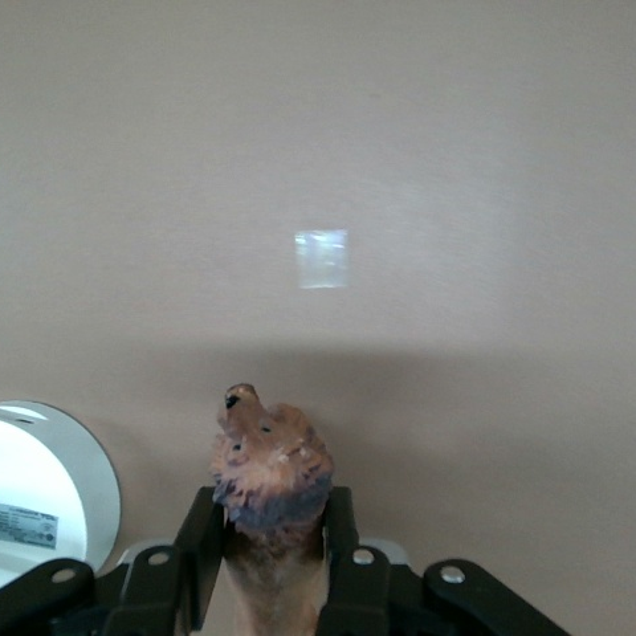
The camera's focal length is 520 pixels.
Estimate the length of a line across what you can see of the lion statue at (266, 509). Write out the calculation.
Real size ≈ 2.7 cm
Edges: (224, 509), (323, 509)
Size in pixels = 323 - 224 = 99 px
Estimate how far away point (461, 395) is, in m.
0.267
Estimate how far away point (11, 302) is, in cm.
28.7
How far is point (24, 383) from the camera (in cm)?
29.0
